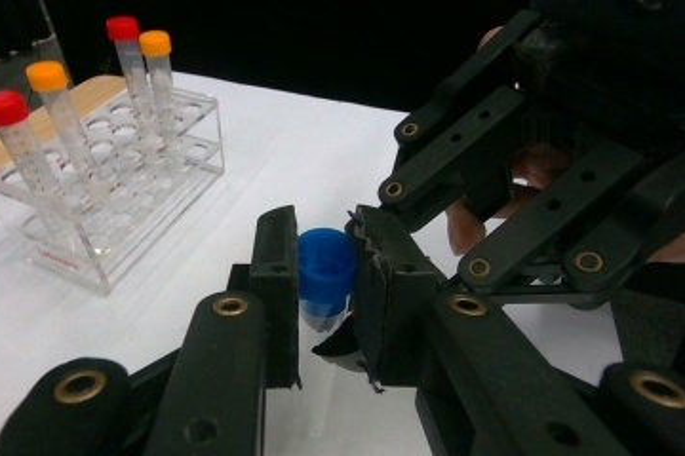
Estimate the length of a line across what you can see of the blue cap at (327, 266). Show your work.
Physical size ≈ 2.0 cm
Edge pixels: (327, 228), (327, 314)
Size in the image = 314 − 228 = 86 px
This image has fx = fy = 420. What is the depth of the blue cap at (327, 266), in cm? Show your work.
Depth = focal length × physical size ÷ size in the image = 420 × 2.0 ÷ 86 = 9.8 cm
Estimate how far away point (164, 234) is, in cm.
31.9
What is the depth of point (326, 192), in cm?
35.6
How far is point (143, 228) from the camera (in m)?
0.32
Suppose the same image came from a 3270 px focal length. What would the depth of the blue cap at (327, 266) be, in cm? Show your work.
Depth = focal length × physical size ÷ size in the image = 3270 × 2.0 ÷ 86 = 76.0 cm
